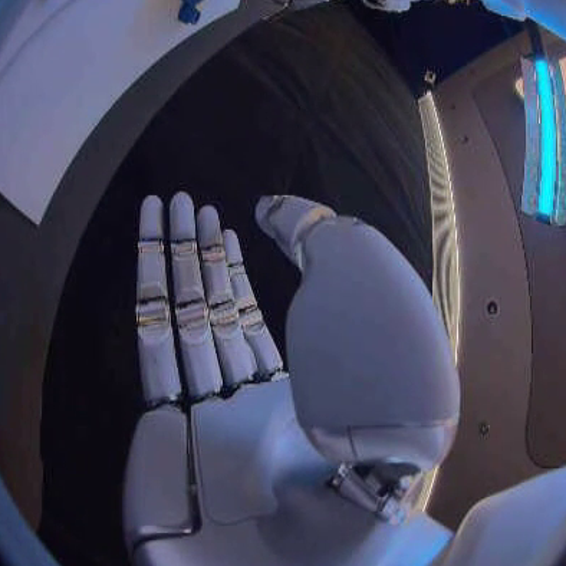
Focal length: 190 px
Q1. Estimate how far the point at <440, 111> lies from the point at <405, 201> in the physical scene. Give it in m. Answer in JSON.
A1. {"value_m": 1.63}

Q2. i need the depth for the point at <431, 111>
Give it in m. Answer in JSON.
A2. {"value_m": 1.62}

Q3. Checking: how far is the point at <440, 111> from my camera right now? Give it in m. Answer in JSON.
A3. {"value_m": 1.51}

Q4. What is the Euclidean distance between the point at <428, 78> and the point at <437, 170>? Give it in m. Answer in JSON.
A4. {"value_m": 1.18}

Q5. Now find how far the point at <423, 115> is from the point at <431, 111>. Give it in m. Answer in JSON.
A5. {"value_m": 0.13}

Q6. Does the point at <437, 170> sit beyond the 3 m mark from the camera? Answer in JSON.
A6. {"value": false}

